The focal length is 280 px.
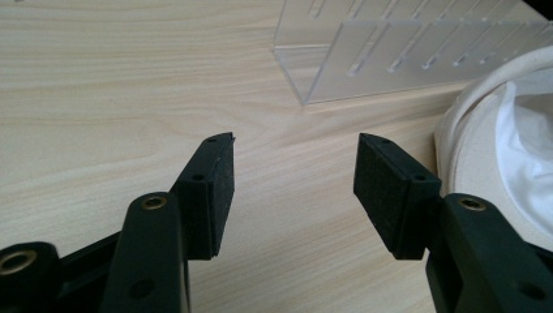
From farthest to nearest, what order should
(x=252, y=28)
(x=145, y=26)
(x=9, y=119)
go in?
(x=252, y=28)
(x=145, y=26)
(x=9, y=119)

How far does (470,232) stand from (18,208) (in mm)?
175

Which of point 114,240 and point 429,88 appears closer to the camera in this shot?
point 114,240

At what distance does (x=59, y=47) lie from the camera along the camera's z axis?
185mm

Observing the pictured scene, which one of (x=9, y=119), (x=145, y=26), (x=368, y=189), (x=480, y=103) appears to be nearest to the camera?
(x=368, y=189)

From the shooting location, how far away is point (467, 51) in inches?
9.23

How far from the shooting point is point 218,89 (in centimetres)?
20.1

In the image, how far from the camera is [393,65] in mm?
213

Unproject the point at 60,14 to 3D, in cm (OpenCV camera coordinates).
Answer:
(-15.4, -10.1, 20.1)

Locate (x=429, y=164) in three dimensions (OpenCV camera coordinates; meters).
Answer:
(0.116, 0.006, 0.213)

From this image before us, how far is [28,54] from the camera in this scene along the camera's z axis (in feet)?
0.577

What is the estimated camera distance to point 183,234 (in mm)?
67

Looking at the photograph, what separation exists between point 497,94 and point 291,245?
0.603 feet

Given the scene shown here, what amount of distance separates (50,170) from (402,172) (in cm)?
16.3

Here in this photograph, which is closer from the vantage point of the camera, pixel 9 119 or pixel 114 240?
pixel 114 240

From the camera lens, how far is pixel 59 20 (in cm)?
19.7

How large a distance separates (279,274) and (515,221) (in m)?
0.156

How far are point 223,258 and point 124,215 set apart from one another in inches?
2.11

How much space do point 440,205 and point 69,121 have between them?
184mm

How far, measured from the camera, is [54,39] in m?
0.187

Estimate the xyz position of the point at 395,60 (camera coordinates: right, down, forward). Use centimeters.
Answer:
(8.8, -7.1, 20.8)

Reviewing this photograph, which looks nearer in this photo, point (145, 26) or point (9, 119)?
point (9, 119)

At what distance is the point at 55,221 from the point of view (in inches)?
5.14
